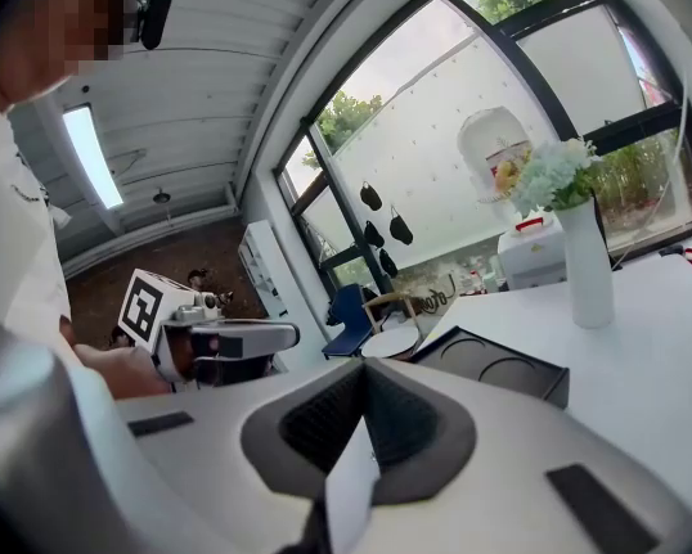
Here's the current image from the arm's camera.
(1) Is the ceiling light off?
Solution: No, the ceiling light is on.
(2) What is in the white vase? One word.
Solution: Flowers
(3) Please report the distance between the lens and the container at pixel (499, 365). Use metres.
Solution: roughly 0.23 meters
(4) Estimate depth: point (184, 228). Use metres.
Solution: roughly 2.54 meters
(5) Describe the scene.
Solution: A bright room with large dark-framed windows and a white ceiling is seen from a gripper's camera. A white table on the right holds a tall vase of pale flowers, a dark tray and a white box with a red handle. On the left, a person in white is next to a device with a black-and-white marker cube, and chairs stand in the background.
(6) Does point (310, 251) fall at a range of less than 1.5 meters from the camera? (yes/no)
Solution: no
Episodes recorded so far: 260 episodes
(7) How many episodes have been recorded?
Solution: 260 episodes have been recorded so far.
